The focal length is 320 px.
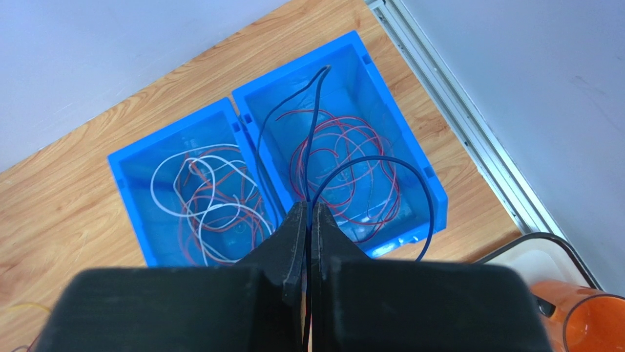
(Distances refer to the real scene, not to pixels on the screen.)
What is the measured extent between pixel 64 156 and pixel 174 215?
235mm

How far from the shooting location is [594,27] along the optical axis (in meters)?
0.261

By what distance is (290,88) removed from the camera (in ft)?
1.228

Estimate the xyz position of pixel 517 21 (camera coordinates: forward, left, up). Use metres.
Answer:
(0.324, -0.217, 0.160)

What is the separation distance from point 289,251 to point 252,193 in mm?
356

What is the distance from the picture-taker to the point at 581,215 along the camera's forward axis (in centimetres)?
38.8

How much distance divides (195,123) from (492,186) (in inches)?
15.10

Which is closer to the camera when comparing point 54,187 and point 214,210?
point 214,210

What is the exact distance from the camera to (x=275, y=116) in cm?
42.8

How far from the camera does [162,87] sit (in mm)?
474

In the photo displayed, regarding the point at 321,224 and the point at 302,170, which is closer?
the point at 321,224

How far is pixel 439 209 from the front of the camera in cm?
32.2

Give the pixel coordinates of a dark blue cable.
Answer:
(310,139)

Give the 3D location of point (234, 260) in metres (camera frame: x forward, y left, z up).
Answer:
(0.426, 0.101, -0.116)

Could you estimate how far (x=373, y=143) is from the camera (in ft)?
1.414

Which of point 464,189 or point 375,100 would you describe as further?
point 464,189

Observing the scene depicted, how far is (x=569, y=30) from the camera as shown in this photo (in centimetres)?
28.1

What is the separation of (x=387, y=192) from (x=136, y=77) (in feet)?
1.279
